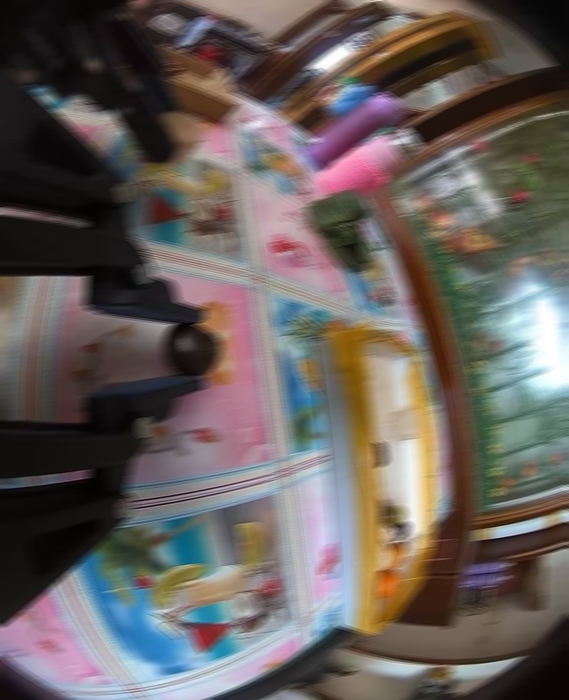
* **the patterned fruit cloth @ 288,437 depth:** 18.2 cm
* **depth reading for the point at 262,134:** 32.9 cm
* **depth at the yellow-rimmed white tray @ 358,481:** 16.8 cm
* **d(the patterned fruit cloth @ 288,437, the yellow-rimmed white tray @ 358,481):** 6.2 cm
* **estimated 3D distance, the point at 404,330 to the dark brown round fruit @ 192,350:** 36.6 cm
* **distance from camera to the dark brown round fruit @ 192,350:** 11.4 cm
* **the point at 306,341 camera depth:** 22.7 cm
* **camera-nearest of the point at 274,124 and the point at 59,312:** the point at 59,312
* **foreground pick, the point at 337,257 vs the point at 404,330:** the point at 337,257
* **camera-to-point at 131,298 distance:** 7.4 cm
